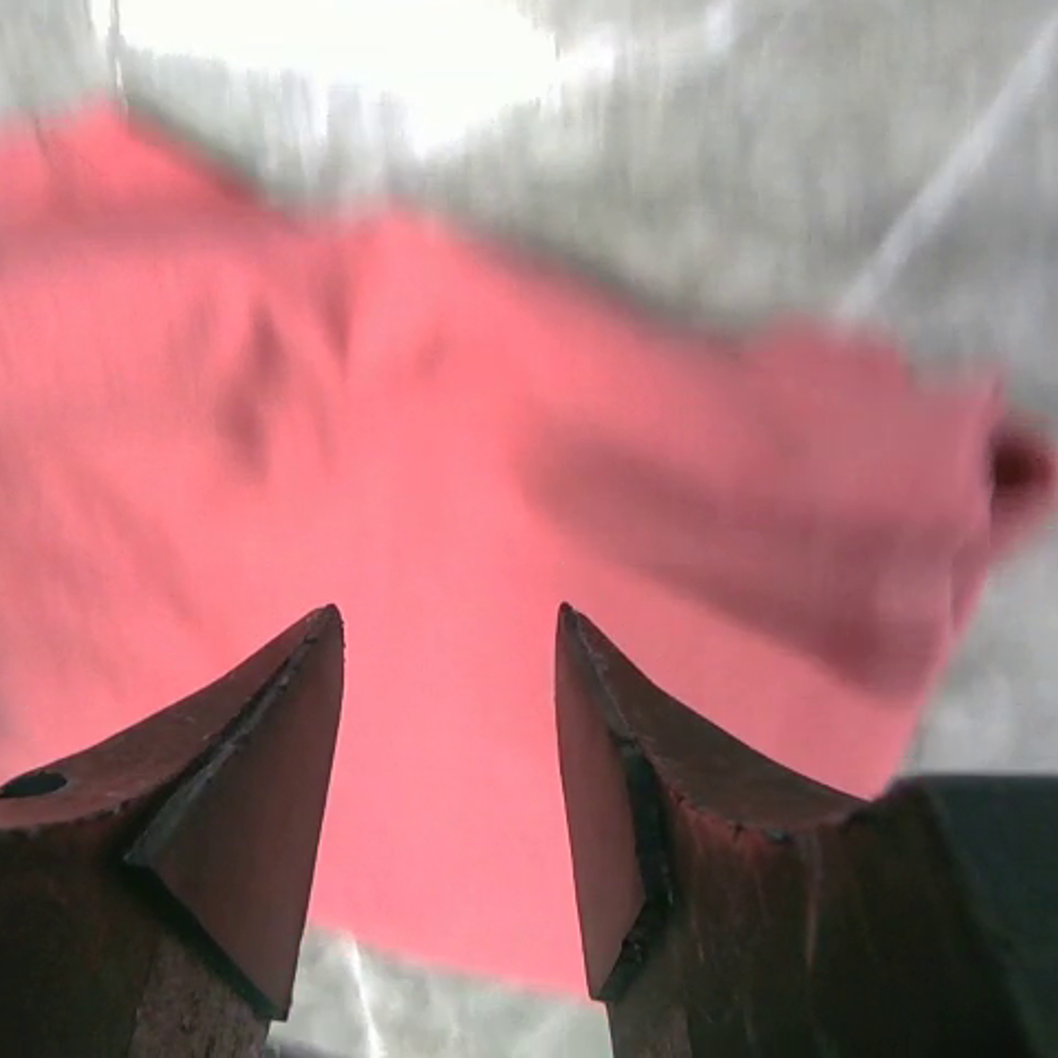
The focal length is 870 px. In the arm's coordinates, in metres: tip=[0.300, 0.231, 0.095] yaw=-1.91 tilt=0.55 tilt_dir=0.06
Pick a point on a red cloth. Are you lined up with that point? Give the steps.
Red cloth: pixel (69, 519)
Spot straight below the gripper: (520, 503)
Error right in the image ≈ -0.122 m
Error up in the image ≈ -0.011 m
Image right, in the arm's axes = (cos(yaw), sin(yaw)) = (cos(-1.91), sin(-1.91)) = (-0.333, -0.943)
Image up, in the arm's axes = (-sin(yaw), cos(yaw)) = (0.943, -0.333)
Move = error right · image right + error up · image up = -0.122 · (-0.333, -0.943) + (-0.011) · (0.943, -0.333) = (0.030, 0.119) m
Goal = tip + move = (0.300, 0.231) + (0.030, 0.119) = (0.330, 0.350) m
Length of the move = √(0.030² + 0.119²) = 0.123 m
Lined up (within 0.02 m)? 0.123 ≥ 0.02, so no
